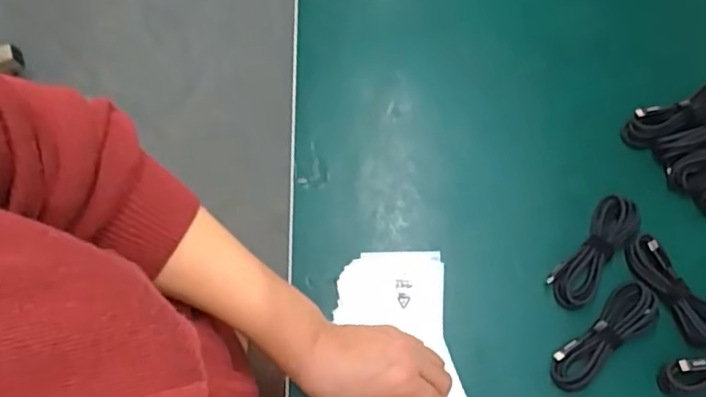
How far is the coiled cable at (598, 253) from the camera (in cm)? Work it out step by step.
Edge pixels: (630, 200), (558, 305)
True span ≈ 11.2 cm
Span in the image = √((630 − 558)² + (305 − 200)²) = 127 px
Focal length ≈ 610 px
Distance from the camera = focal length × true span ÷ span in the image = 610 × 11.2 ÷ 127 = 53.8 cm
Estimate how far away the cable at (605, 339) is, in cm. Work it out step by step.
Edge pixels: (552, 383), (652, 291)
True span ≈ 11.4 cm
Span in the image = √((652 − 552)² + (383 − 291)²) = 136 px
Distance from the camera = focal length × true span ÷ span in the image = 610 × 11.4 ÷ 136 = 51.1 cm
